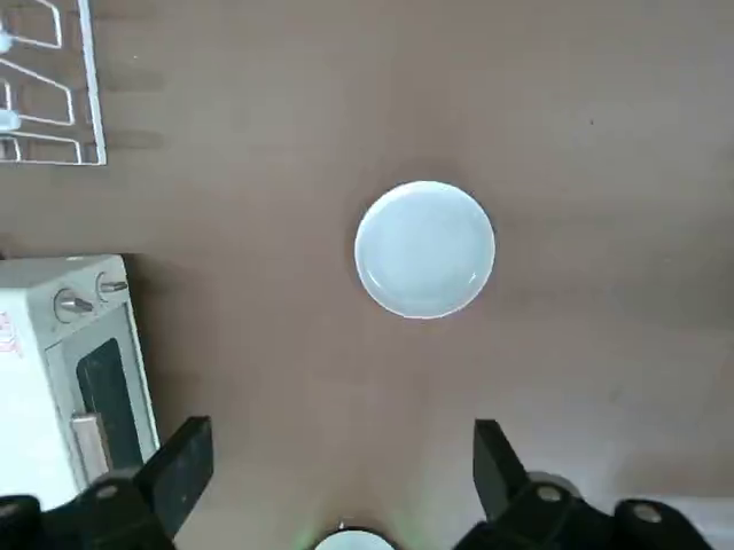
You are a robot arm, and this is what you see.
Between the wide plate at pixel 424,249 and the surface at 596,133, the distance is 0.265 m.
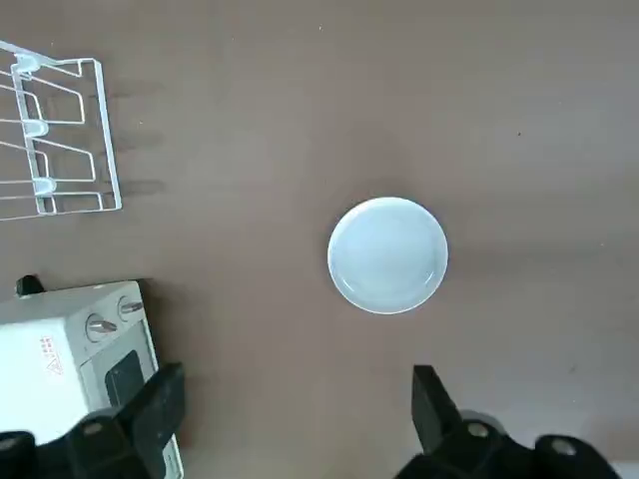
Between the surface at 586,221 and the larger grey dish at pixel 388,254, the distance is 0.309 m.
